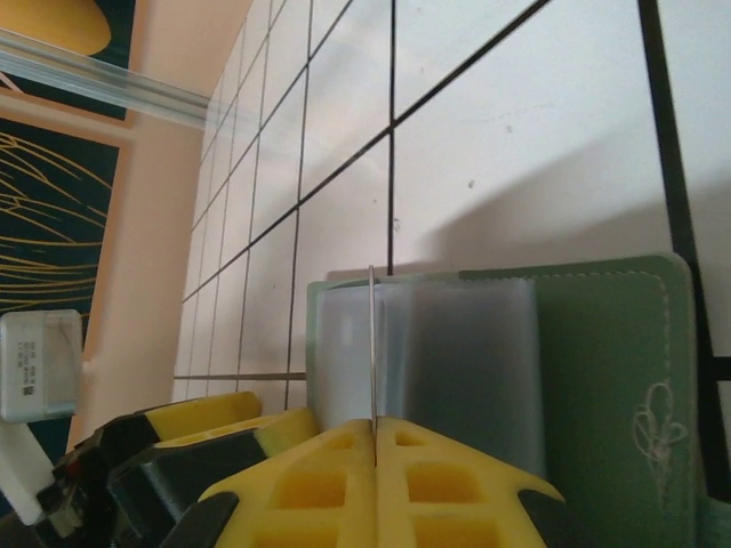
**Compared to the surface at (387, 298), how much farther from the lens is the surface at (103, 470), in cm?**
The surface at (103, 470) sits deeper in the scene than the surface at (387, 298), by 4.1 cm.

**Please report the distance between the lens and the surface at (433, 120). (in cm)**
The camera sees the surface at (433, 120) at a depth of 16.1 cm.

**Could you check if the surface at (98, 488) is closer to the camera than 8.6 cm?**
no

